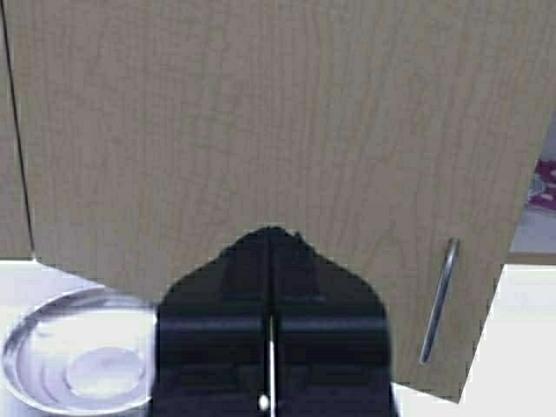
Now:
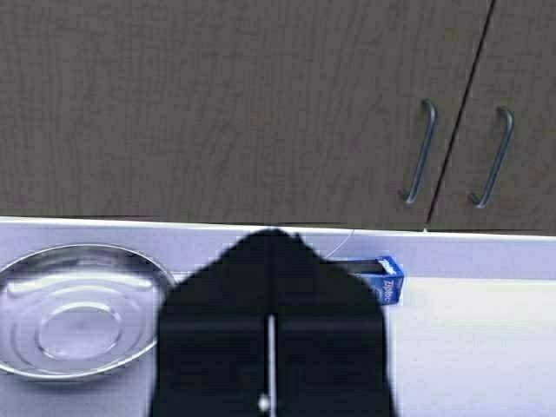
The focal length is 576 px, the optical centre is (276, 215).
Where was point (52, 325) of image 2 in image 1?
[79, 366]
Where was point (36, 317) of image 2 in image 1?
[64, 357]
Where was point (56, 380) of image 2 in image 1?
out of view
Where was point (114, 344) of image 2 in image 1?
[136, 384]
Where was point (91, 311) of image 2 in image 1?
[116, 351]
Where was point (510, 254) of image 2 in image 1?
[522, 293]
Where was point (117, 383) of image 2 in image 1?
out of view
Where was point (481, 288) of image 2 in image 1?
[495, 327]
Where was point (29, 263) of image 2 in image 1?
[56, 305]
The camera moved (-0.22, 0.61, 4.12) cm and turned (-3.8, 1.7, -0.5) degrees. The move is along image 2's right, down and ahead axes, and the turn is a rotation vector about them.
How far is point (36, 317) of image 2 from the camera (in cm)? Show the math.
Same point in image 1: (64, 357)
Lens distortion: small
With the camera's turn undone = (64, 357) rotated by (3.8, -1.7, 0.5) degrees = (46, 317)
Disparity in x = 46 - 36 = 10 px
Pixels from centre = 46 - 276 = -230 px
Depth = (focal length * move right - pixels from centre * move ahead) / disparity = (576 * (-0.22) - (-230) * 4.12) / 10 = (-126.72 - (-947.6)) / 10 = 820.88 / 10 = 82.1 cm
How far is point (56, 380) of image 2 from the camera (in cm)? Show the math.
Same point in image 1: out of view, so can't triangulate
Estimated depth: about 71.0 cm
